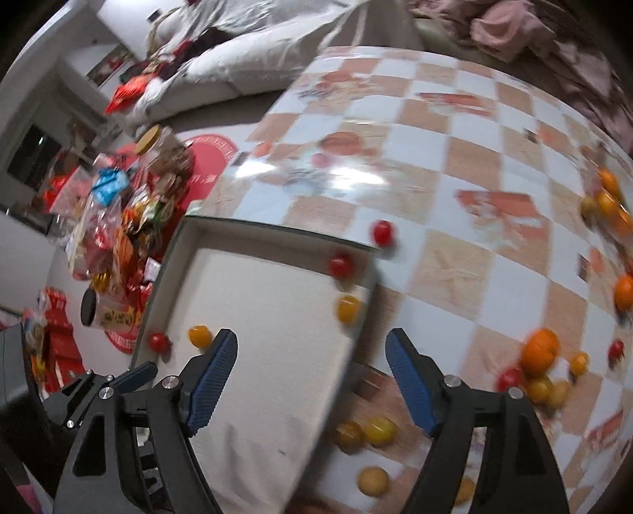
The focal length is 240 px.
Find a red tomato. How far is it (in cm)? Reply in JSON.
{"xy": [383, 229], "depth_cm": 18.5}
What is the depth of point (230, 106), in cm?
133.8
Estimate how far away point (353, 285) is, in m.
0.194
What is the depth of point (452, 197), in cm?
19.0
